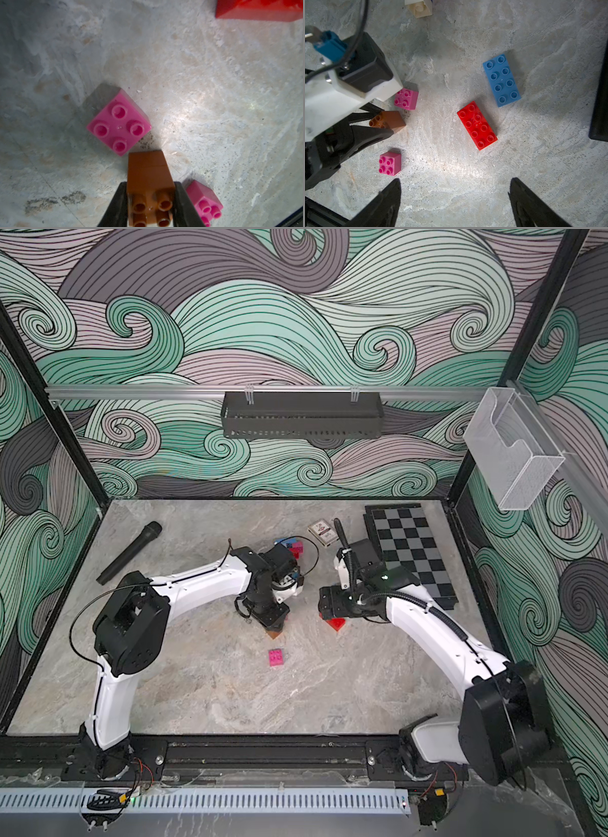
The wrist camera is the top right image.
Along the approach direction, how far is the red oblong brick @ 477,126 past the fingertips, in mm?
It's 94 mm.
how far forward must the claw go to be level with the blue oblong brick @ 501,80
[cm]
11.0 cm from the fingertips.
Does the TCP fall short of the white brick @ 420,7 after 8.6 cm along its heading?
Yes
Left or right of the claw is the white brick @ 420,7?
It's left for the white brick @ 420,7.
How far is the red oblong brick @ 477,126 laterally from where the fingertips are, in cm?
Best guess: 3.3 cm right.
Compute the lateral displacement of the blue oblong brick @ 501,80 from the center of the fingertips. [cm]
I'd say 6.3 cm right.
